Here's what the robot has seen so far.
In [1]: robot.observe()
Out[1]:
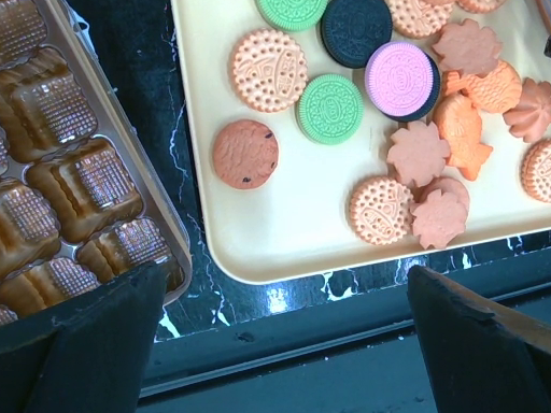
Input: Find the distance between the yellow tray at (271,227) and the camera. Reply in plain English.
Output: The camera is separated from the yellow tray at (271,227) by 28.1 cm.
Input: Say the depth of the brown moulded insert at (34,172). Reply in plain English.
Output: The camera is separated from the brown moulded insert at (34,172) by 20.3 cm.
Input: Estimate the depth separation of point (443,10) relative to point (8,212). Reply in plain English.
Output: Along the optical axis, point (443,10) is offset behind point (8,212) by 5.6 cm.
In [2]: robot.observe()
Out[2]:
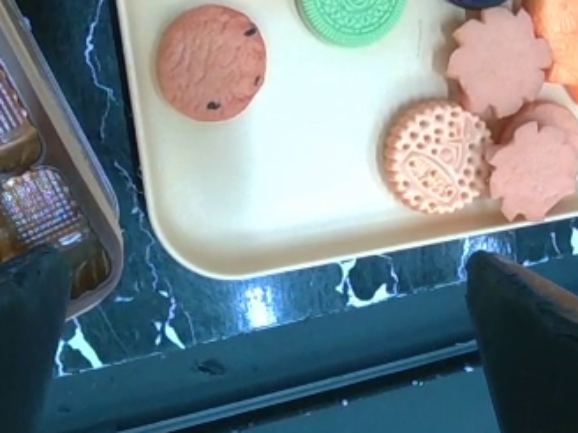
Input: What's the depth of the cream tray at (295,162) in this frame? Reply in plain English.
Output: The cream tray at (295,162) appears at a camera distance of 27.8 cm.
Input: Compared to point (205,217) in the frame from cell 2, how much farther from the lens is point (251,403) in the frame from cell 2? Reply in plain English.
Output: How much farther point (251,403) in the frame from cell 2 is than point (205,217) in the frame from cell 2 from the camera: 4.6 cm.
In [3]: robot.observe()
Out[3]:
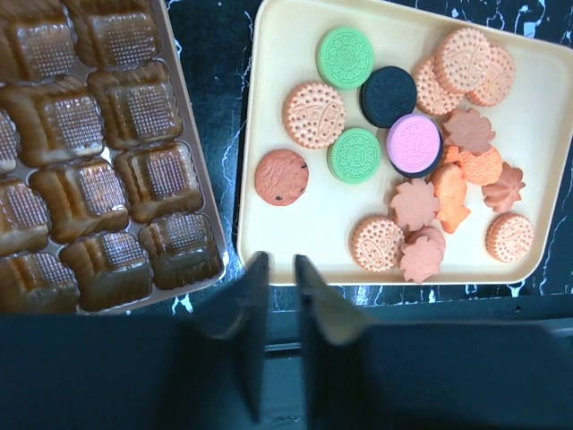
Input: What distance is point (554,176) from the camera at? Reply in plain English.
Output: The range from the camera to point (554,176) is 33.8 cm.
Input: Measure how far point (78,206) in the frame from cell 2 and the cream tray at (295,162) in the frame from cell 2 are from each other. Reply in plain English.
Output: Measured in 3D, the distance from point (78,206) in the frame from cell 2 to the cream tray at (295,162) in the frame from cell 2 is 9.9 cm.
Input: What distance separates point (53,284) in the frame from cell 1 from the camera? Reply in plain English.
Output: The z-distance from the camera to point (53,284) in the frame from cell 1 is 21.3 cm.
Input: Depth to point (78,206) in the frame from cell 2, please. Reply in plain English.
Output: Point (78,206) in the frame from cell 2 is at a depth of 20.7 cm.
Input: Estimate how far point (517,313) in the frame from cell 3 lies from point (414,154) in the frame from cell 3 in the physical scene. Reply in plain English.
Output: Measured in 3D, the distance from point (414,154) in the frame from cell 3 to point (517,313) in the frame from cell 3 is 26.1 cm.
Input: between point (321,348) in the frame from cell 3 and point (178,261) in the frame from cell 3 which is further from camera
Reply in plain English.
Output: Measured from the camera, the farther of point (321,348) in the frame from cell 3 and point (178,261) in the frame from cell 3 is point (178,261) in the frame from cell 3.
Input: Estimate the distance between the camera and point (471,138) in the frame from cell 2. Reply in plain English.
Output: As far as I can tell, point (471,138) in the frame from cell 2 is 28.2 cm from the camera.
